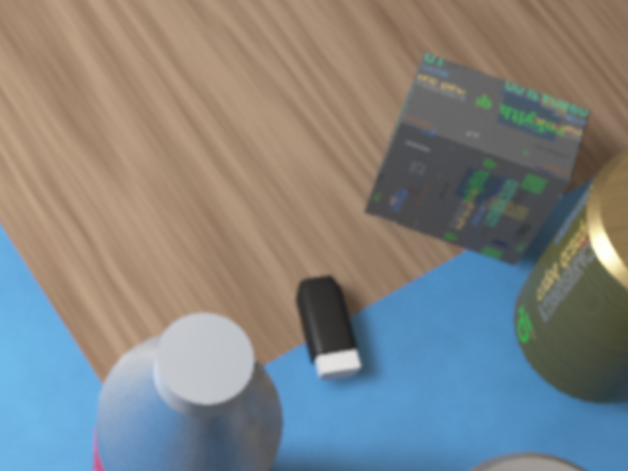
The camera depth at the box at (475, 159) is 62.2 cm.
Between the plug at (326, 326) and the bottle at (181, 454), the one closer to the camera is the bottle.
From the camera's viewpoint, the closer of the spot at pixel (322, 314) and the spot at pixel (181, 440) is the spot at pixel (181, 440).
The distance from the camera to the spot at pixel (505, 458) is 61.0 cm.
In this image, the depth of the spot at pixel (530, 460) is roughly 60.9 cm.
Of the spot at pixel (599, 122) and the spot at pixel (575, 122), the camera is closer to the spot at pixel (575, 122).
The distance separating the spot at pixel (505, 458) and the spot at pixel (183, 399) is roughly 20.6 cm.
Seen from the camera, the spot at pixel (183, 399) lies at a depth of 44.6 cm.
